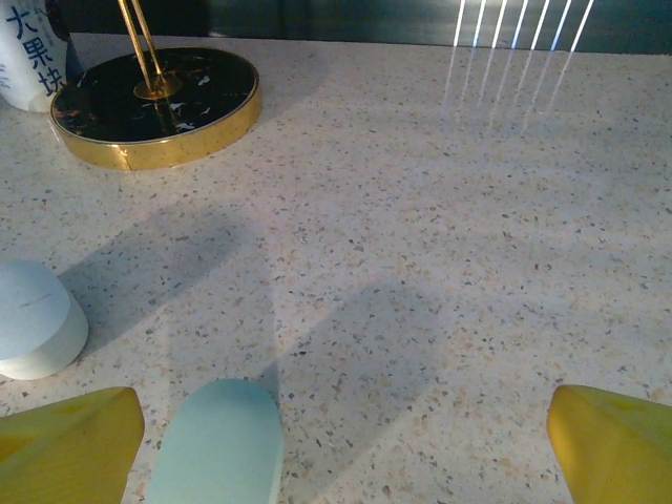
<question>What depth does the camera see the spot at pixel (x=652, y=328) at?</question>
<answer>192 mm</answer>
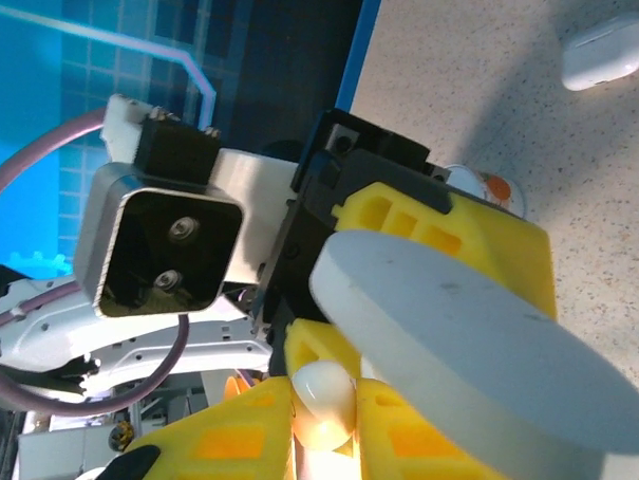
<question>What depth does the camera see the spot at pixel (x=627, y=240) at?</question>
<answer>299 mm</answer>
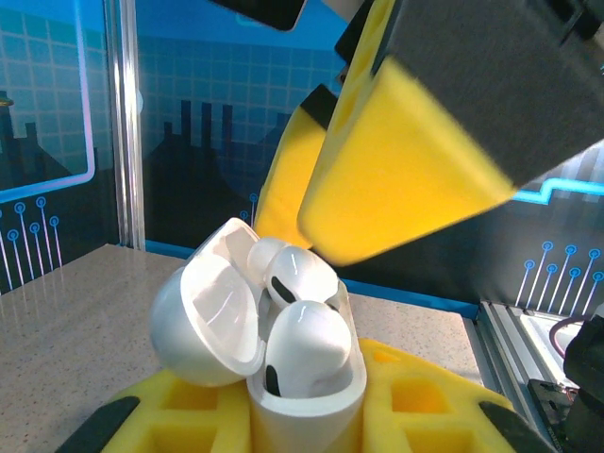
<question>What depth does the camera see the spot at pixel (x=551, y=127) at?</question>
<answer>69 mm</answer>
